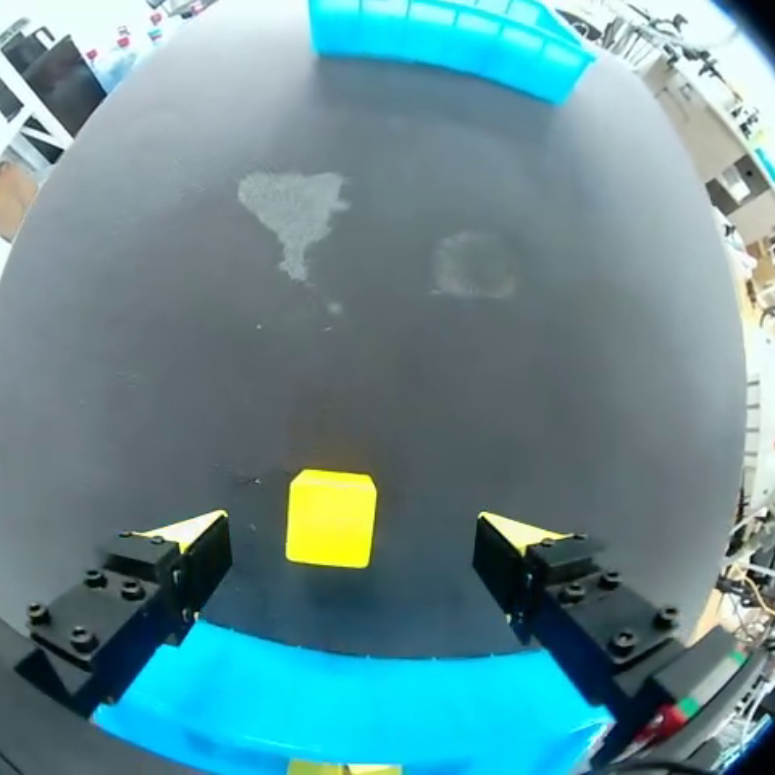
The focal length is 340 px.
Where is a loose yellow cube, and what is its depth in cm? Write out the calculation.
Position in the image: (331, 520)
Edges: (286, 515), (375, 523)
Apparent span = √((375 − 286)² + (523 − 515)²) = 89 px
Physical span ≈ 3.1 cm
Distance from the camera = focal length × physical span ÷ apparent span = 340 × 3.1 ÷ 89 = 11.8 cm
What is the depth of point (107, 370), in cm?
14.5
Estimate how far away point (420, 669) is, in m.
0.12
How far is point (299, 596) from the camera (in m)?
0.14
